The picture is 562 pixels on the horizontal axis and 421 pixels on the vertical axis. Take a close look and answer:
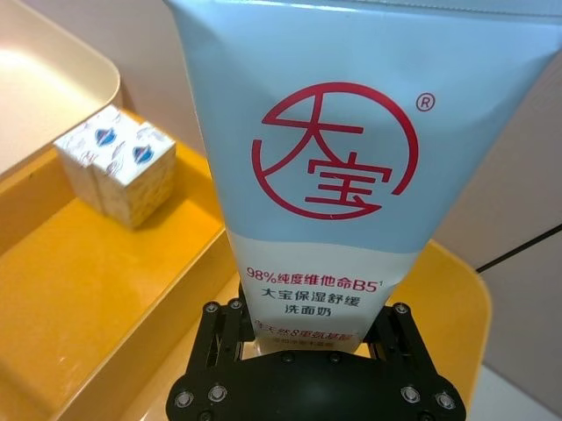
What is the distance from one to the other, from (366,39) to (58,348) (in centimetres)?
34.9

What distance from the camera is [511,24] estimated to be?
62 mm

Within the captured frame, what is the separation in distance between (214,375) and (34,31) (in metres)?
0.471

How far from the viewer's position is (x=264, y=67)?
68 mm

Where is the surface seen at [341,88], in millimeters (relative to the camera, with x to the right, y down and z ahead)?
(12, -24, 69)

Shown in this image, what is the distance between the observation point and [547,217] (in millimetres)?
214

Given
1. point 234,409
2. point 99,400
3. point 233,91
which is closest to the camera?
point 233,91

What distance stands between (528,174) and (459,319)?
138 mm

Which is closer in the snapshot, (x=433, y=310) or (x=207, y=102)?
(x=207, y=102)

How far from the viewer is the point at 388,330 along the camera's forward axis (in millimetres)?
141

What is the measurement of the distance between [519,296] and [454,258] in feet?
0.188

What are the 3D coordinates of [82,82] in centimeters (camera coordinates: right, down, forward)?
(-24.4, -15.6, 41.5)

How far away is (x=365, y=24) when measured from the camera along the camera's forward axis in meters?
0.061

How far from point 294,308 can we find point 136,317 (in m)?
0.254

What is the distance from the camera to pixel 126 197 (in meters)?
0.291

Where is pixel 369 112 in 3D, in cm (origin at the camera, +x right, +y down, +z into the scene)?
(1.8, -2.0, 7.2)

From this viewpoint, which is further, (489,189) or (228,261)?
(228,261)

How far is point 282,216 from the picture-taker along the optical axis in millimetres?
93

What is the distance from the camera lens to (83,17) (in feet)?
1.126

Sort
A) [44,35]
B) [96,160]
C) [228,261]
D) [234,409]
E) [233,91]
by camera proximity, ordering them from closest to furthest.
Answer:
[233,91]
[234,409]
[96,160]
[228,261]
[44,35]

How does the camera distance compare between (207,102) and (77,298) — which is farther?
(77,298)

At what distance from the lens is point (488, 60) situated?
0.213 ft

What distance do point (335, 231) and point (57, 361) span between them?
0.311 meters
